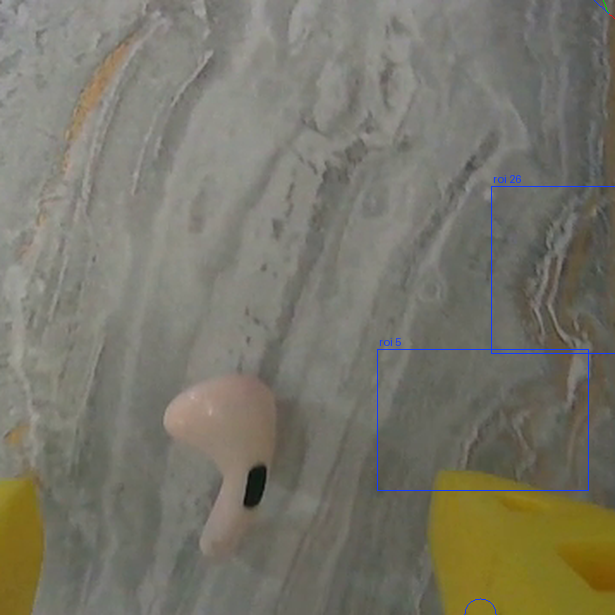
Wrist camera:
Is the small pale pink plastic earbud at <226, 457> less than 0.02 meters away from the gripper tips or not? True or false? True
